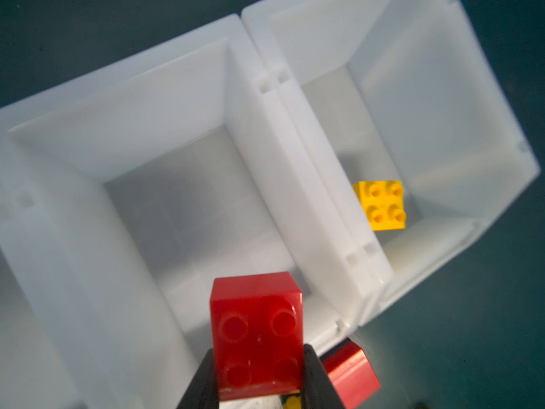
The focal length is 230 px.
Compare the depth of the spot at (353,162) and the spot at (82,260). Which is farther? Reply in plain English.

From the camera's viewpoint, the farther of the spot at (353,162) and the spot at (82,260) is the spot at (353,162).

What distance separates the spot at (270,110) from the camera? Reply in plain English.

The scene depth at the spot at (270,110) is 109 mm.

Quick one: depth of the spot at (180,378)? Reply in plain English.

The spot at (180,378) sits 126 mm from the camera.

distance camera the spot at (151,167)
Reply in plain English.

The range from the camera to the spot at (151,167) is 164 mm.

